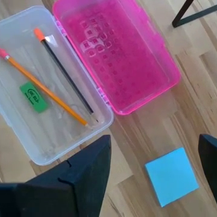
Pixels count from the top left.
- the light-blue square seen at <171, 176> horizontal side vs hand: right
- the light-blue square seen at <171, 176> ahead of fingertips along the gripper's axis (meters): 0.18
